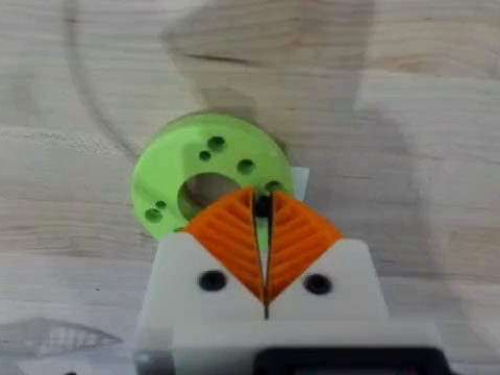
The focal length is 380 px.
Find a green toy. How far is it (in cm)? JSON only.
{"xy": [207, 144], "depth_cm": 19.0}
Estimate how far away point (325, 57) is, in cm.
18.8
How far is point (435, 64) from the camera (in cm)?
18.9
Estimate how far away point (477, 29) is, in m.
0.18
